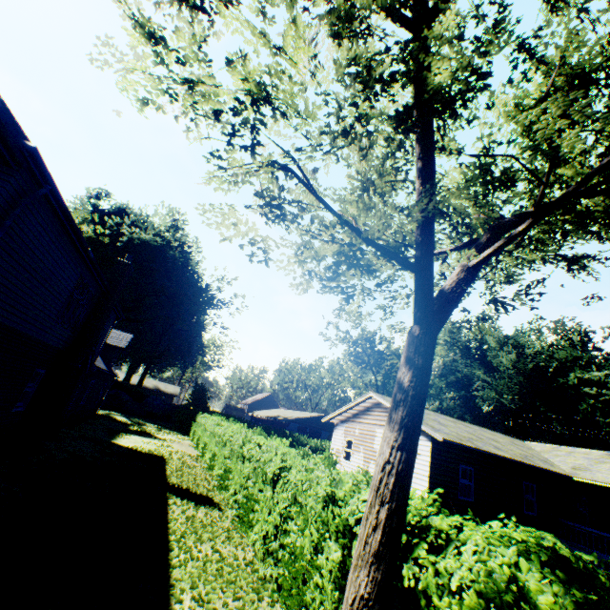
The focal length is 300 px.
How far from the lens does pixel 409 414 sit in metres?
4.32

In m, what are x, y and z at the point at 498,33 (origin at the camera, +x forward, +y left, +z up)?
(4.35, -2.75, 3.87)

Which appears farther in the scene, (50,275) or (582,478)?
(582,478)

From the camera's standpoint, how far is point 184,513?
28.7ft

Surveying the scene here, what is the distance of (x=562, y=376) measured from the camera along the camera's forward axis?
58.6m

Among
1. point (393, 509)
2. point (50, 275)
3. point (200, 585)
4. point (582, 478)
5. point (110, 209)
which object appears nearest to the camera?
point (393, 509)

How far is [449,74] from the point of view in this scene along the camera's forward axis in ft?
10.7

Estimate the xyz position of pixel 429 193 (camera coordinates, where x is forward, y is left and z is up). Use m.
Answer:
(4.44, -1.81, 1.62)

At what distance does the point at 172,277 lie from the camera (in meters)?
47.8

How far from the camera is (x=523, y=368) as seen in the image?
59406mm

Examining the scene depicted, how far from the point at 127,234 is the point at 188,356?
105ft

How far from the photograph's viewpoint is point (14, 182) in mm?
6859

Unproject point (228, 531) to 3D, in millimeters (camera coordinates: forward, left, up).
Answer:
(8273, 2081, -6140)

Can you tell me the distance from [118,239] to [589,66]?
176 ft

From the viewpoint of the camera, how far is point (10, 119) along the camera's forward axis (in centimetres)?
650

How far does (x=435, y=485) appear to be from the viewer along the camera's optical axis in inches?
598

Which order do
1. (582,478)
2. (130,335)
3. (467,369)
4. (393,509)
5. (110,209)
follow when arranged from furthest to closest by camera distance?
(467,369), (110,209), (130,335), (582,478), (393,509)

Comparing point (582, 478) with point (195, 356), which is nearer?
point (582, 478)

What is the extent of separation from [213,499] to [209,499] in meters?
0.28

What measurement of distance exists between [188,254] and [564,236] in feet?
168

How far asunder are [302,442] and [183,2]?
1465 inches

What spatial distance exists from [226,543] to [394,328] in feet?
135
